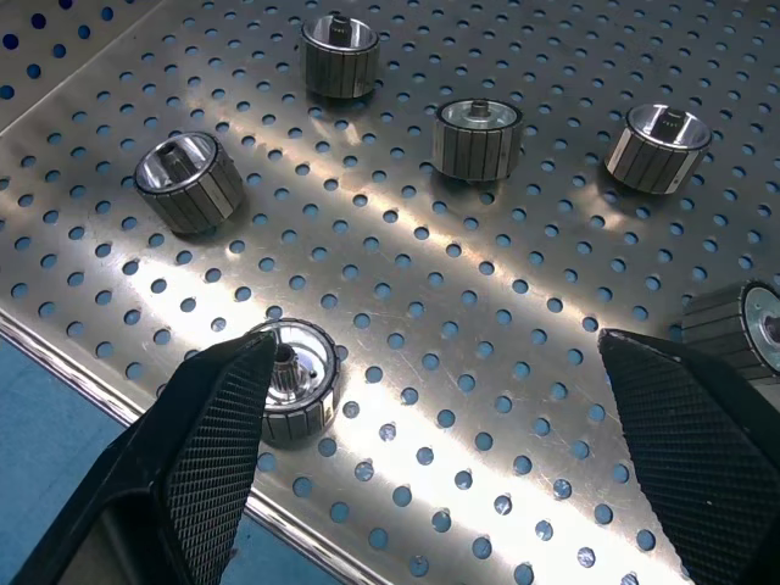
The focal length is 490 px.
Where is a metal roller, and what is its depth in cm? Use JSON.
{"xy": [188, 179], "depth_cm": 18.2}
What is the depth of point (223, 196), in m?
0.194
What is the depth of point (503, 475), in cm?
17.1
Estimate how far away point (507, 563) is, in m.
0.159
